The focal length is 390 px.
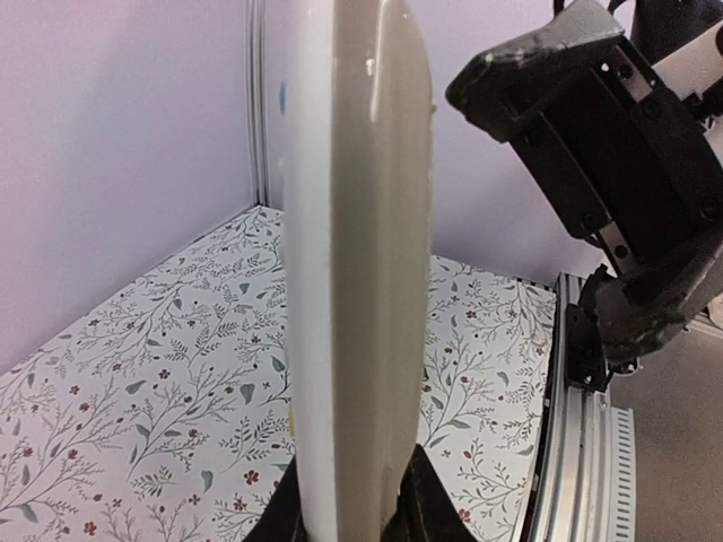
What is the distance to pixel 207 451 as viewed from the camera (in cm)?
38.3

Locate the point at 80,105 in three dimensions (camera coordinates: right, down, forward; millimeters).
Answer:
(-427, -247, 453)

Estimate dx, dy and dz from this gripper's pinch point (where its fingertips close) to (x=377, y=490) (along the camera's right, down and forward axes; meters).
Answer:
(0.003, -0.015, -0.038)

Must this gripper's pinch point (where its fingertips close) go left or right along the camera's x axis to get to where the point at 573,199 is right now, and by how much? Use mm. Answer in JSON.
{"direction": "right", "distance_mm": 85}

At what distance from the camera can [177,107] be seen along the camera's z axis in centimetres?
63.7

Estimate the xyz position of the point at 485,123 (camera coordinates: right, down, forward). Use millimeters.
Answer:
(38, -42, 105)

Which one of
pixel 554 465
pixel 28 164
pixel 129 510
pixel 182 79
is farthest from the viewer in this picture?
pixel 182 79

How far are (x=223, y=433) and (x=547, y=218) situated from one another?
0.659 metres

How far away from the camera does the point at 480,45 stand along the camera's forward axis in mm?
583

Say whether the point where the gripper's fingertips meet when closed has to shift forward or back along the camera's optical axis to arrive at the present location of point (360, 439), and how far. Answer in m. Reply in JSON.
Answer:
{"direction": "back", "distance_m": 0.041}

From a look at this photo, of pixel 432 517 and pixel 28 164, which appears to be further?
pixel 28 164

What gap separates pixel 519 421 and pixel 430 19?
67.0 cm

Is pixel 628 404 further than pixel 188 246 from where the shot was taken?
No

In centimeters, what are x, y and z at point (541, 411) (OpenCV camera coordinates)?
(24.4, 19.4, 44.8)

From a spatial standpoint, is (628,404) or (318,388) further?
(628,404)

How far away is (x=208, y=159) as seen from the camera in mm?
759

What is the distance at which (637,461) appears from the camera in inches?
14.32

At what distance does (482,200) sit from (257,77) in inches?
22.38

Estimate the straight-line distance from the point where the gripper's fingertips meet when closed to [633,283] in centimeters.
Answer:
10.8

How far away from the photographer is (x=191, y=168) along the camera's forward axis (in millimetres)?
723

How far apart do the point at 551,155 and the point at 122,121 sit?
65.0 cm

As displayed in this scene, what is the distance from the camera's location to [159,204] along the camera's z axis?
0.672 m

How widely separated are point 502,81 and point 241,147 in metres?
0.858

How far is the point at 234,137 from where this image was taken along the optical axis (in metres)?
0.811

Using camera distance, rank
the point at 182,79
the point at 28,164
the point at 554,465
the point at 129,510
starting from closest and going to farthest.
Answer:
the point at 129,510
the point at 554,465
the point at 28,164
the point at 182,79

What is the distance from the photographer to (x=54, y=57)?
0.380 m

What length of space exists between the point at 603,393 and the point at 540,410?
0.116m
